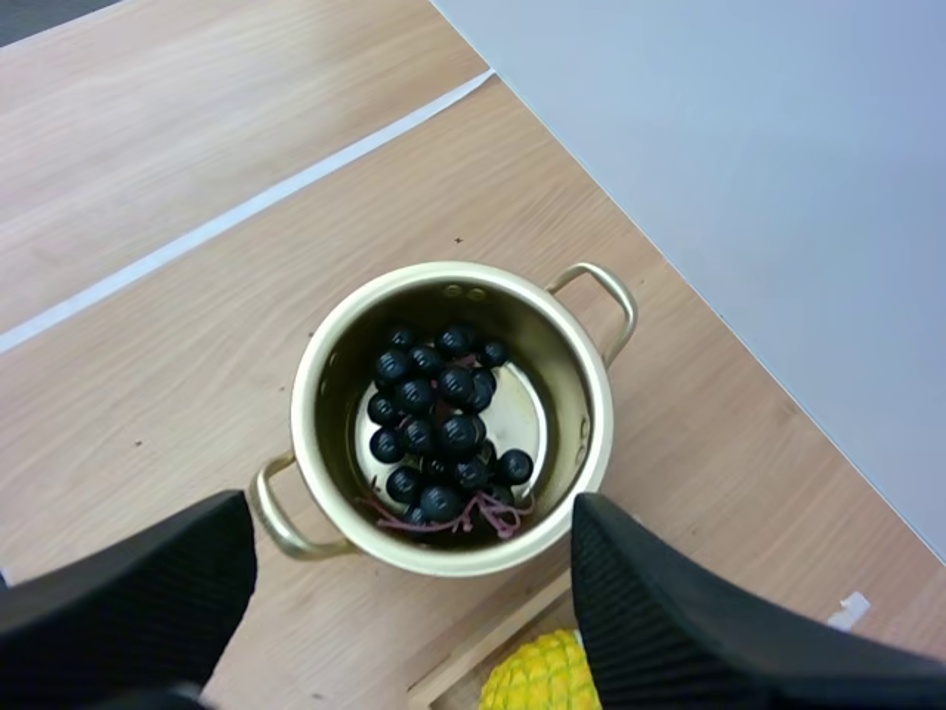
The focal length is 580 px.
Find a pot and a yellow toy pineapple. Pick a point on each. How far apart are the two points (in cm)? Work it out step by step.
Pot: at (550, 410), depth ≈ 35.6 cm
Yellow toy pineapple: at (547, 676), depth ≈ 26.7 cm
Gap across the image ≈ 11.7 cm
Depth gap = 35.6 - 26.7 = 8.9 cm
Straight-line distance = sqrt(gap across the image^2 + depth gap^2) = sqrt(11.7^2 + 8.9^2) = 14.7 cm
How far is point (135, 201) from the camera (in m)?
0.395
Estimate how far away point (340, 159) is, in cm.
42.1
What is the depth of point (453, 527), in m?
0.296
